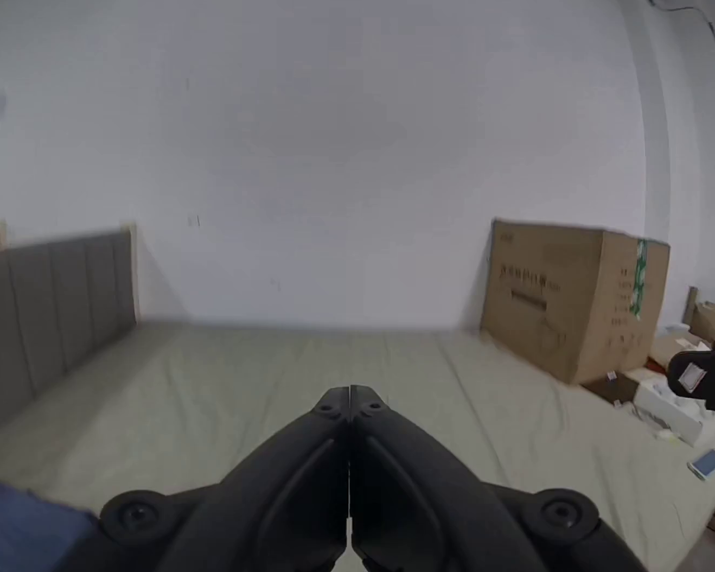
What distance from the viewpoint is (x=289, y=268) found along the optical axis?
116.8 centimetres

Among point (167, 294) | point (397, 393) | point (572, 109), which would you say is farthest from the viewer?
point (572, 109)

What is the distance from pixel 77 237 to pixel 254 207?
641 millimetres

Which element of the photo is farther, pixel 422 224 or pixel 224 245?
pixel 422 224

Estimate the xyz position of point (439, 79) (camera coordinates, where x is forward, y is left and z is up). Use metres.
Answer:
(1.092, -0.359, 0.873)

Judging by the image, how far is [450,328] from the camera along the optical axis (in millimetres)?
1347

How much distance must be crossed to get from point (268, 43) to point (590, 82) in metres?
1.78

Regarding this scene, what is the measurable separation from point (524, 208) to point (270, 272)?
1178 mm

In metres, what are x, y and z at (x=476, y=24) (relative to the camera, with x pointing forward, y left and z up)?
(1.045, -0.591, 1.237)

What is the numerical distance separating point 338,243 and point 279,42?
871 mm

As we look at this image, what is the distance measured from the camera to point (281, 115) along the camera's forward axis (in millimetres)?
1027

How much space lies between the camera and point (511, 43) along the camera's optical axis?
1092mm

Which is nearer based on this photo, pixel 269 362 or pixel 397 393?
pixel 397 393

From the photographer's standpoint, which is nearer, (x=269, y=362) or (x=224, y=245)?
(x=269, y=362)

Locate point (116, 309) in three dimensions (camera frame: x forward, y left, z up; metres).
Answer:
(0.864, 0.837, -0.100)

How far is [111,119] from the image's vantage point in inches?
34.59

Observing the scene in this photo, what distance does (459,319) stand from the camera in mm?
1360

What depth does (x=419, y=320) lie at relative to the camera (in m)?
1.32

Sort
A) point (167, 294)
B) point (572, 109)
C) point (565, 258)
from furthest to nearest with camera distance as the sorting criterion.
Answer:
point (572, 109) → point (167, 294) → point (565, 258)

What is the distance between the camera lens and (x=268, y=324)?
1198 millimetres

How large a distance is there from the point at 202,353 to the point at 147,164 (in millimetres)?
772

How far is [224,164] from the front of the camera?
1.03 metres

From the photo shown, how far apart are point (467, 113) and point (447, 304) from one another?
2.779 ft
